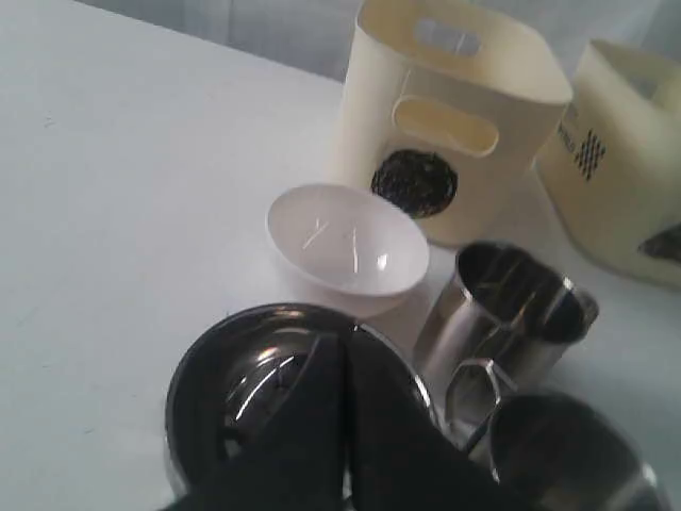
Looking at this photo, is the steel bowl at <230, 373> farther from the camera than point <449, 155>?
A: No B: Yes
A
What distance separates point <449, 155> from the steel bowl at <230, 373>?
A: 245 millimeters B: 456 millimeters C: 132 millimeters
A
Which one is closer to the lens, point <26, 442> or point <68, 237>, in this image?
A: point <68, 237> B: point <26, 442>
B
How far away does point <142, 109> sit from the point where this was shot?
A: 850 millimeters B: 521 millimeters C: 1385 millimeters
B
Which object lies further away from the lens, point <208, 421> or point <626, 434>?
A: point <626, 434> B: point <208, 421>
A
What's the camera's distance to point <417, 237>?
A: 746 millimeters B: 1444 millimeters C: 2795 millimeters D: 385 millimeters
D
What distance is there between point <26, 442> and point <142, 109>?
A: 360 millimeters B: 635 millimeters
A
